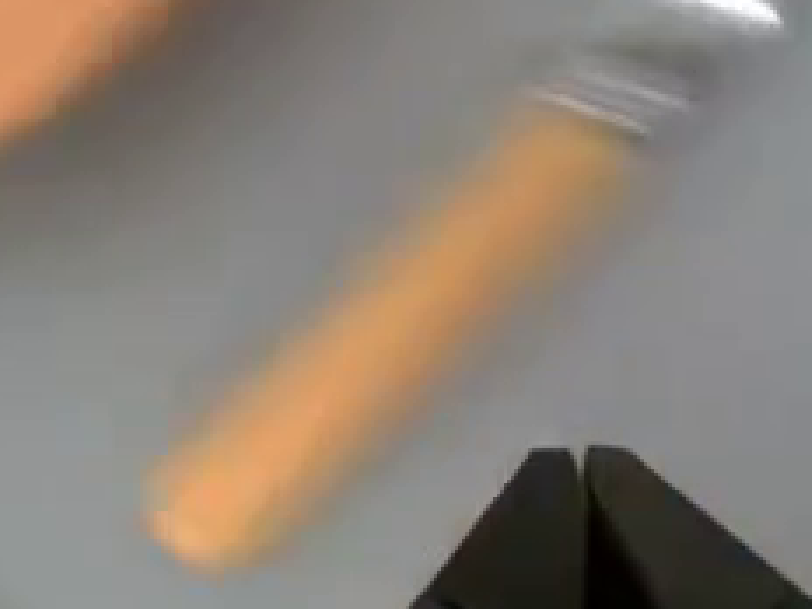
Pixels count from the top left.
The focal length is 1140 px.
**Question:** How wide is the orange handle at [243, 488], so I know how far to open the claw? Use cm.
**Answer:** 1.9 cm

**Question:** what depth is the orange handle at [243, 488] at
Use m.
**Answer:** 0.186 m

